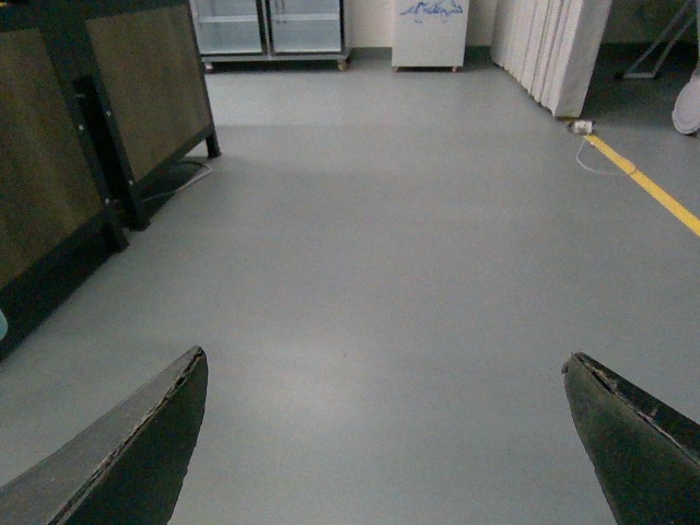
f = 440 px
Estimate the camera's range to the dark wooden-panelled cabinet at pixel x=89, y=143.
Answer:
around 114.8cm
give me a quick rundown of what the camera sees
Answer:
An indoor room with a smooth grey floor, mostly clear in the middle, and two dark gripper fingers at the bottom corners. A dark-framed unit with brown panels stands on the left, and a glass-fronted cabinet and a white box-like unit are at the back. On the right there's a pleated white partition or curtain and a yellow strip along the floor.
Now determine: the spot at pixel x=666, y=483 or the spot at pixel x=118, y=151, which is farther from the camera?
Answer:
the spot at pixel x=118, y=151
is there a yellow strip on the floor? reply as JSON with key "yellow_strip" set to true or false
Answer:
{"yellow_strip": true}
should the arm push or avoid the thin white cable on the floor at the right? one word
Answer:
Avoid
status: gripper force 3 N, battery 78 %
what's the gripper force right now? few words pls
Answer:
3 N
